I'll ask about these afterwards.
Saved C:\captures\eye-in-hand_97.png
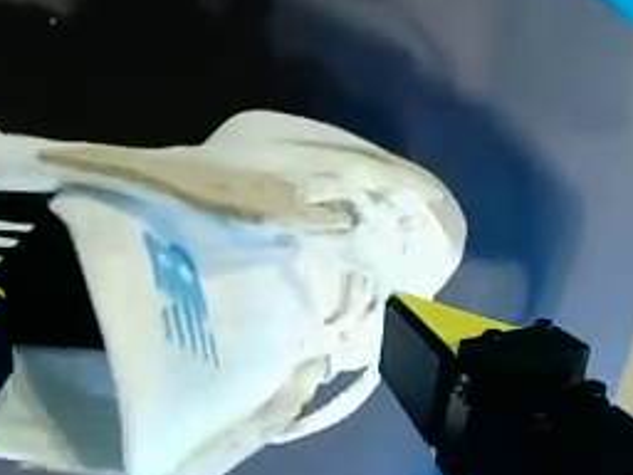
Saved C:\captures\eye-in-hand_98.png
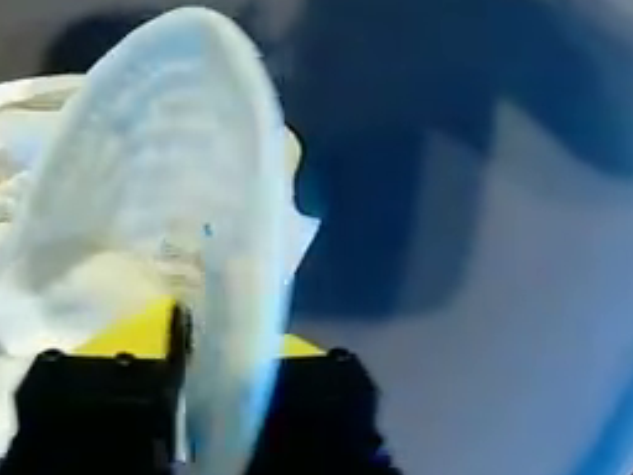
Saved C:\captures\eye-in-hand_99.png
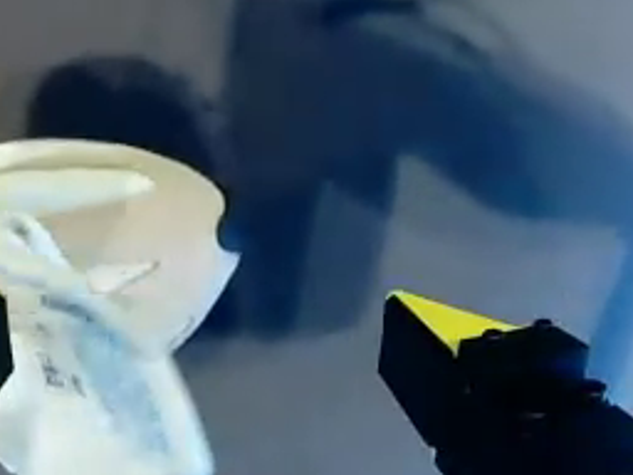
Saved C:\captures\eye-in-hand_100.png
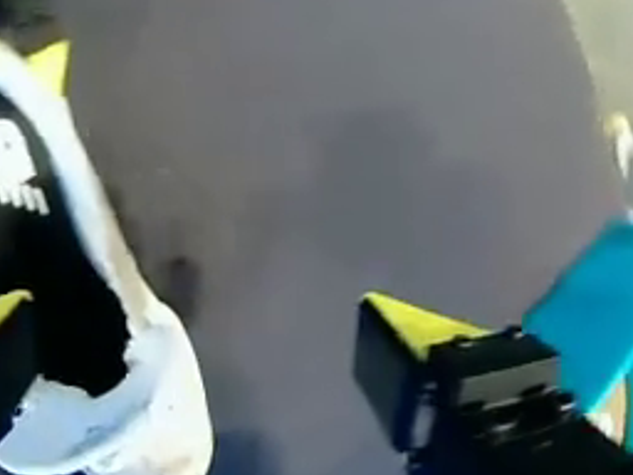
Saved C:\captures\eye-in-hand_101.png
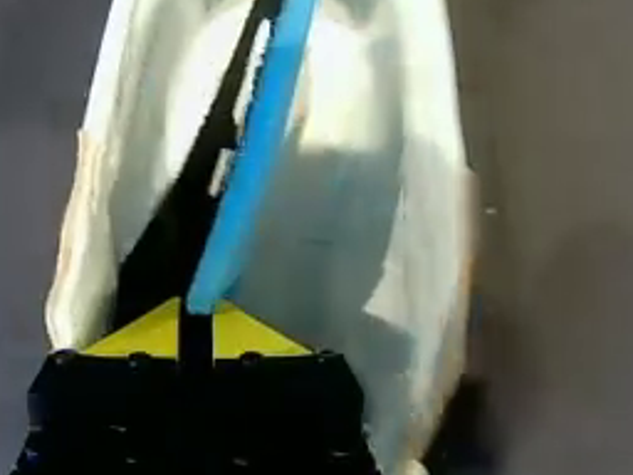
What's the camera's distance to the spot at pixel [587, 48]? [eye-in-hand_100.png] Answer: 174.4 cm
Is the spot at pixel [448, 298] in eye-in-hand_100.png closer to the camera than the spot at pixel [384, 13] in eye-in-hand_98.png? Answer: no
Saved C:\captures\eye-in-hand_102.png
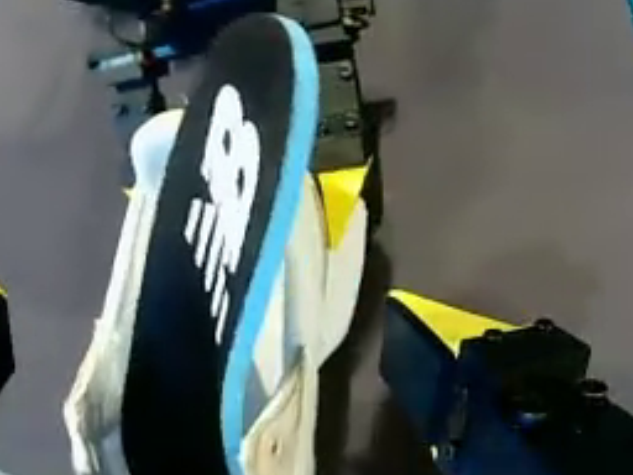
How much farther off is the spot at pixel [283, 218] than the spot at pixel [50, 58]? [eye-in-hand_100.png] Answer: 13.3 cm
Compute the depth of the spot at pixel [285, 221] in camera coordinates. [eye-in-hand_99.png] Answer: 25.6 cm
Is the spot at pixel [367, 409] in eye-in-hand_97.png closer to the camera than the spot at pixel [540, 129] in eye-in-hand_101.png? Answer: no
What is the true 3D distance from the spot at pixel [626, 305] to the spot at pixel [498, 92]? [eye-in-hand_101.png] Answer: 11.2 cm
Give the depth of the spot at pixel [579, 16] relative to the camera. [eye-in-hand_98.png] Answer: 25.1 cm
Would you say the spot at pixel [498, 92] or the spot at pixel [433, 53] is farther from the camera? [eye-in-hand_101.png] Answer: the spot at pixel [498, 92]
